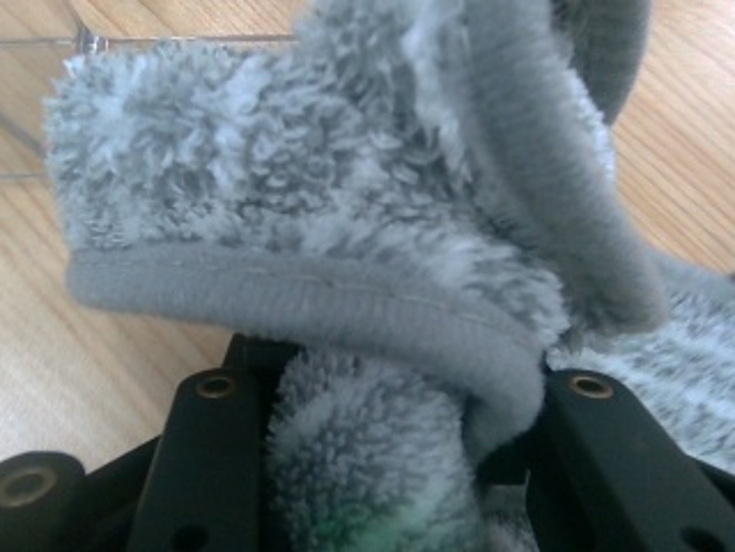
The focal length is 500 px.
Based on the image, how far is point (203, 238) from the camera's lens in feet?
0.220

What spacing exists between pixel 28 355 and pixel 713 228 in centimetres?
18.1

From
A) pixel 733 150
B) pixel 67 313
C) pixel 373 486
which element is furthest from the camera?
pixel 733 150

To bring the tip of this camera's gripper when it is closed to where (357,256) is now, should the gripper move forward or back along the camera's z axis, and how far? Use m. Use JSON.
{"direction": "back", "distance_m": 0.047}

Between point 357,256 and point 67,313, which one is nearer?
point 357,256

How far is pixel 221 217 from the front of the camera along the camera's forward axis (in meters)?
0.066

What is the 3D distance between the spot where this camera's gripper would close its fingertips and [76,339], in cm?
7.4

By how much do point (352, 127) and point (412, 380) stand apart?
3.4cm

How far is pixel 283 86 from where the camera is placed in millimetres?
65

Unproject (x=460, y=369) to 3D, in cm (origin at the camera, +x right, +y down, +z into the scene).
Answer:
(1.2, 1.2, 6.6)

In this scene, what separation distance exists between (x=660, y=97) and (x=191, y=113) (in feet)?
0.448

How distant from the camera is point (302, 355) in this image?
0.073m

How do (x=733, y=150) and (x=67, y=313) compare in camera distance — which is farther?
(x=733, y=150)

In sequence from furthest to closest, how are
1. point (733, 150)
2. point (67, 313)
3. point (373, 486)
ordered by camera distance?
1. point (733, 150)
2. point (67, 313)
3. point (373, 486)

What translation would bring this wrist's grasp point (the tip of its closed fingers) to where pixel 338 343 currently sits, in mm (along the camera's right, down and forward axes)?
(-3, 2, -47)

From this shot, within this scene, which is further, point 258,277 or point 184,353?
point 184,353

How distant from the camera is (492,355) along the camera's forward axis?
67mm

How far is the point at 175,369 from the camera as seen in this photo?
12.0cm

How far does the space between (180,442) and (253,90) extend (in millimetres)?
46

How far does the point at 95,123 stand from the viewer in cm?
6.7

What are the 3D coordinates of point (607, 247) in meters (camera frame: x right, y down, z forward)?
(0.033, -0.004, 0.072)

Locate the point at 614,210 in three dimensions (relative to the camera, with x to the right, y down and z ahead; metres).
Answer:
(0.033, -0.009, 0.071)

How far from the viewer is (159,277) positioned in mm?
66

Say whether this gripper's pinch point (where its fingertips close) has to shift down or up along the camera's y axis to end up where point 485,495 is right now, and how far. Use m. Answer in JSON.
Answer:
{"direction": "down", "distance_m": 0.025}

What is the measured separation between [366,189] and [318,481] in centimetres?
3.8

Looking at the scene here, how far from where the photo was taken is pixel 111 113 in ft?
0.220
